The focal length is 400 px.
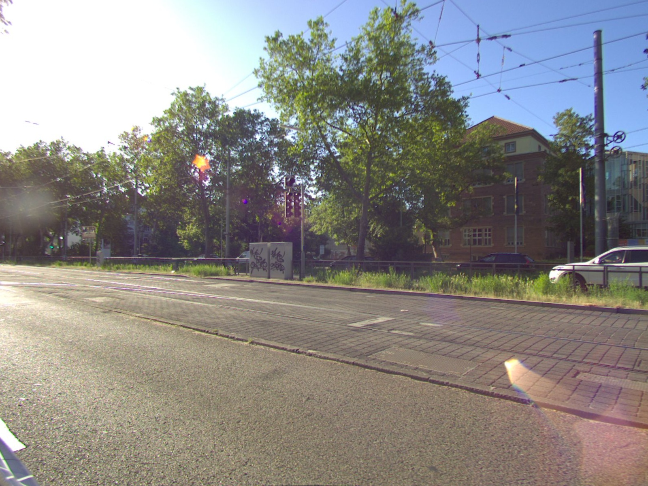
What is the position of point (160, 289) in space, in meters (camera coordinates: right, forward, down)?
(-5.53, 13.51, 1.54)

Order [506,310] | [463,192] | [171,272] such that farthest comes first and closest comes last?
1. [463,192]
2. [171,272]
3. [506,310]

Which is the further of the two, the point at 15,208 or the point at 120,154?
the point at 15,208

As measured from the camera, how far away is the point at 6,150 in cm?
6447

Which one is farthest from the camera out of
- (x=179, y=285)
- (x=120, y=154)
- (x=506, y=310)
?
(x=120, y=154)

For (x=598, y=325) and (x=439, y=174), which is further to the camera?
(x=439, y=174)

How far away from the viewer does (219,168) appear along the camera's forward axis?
43945 mm

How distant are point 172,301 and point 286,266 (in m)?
8.28

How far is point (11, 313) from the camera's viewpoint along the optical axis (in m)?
8.71

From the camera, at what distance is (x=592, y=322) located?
774cm

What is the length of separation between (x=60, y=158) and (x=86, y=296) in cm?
6187

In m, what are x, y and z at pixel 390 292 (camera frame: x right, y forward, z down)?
(2.11, 12.92, 1.53)

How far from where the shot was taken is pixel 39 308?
9.50 m

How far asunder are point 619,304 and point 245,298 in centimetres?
890

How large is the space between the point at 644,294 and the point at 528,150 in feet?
167

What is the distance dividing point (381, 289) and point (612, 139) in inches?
589

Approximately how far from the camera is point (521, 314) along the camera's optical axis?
8.60 metres

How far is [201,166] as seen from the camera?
4062 cm

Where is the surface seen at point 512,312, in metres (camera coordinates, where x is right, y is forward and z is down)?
(4.04, 8.78, 1.45)

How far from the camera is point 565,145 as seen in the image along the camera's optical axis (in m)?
43.0

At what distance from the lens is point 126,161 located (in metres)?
50.8

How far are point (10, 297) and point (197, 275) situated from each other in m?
9.82

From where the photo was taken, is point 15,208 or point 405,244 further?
point 15,208
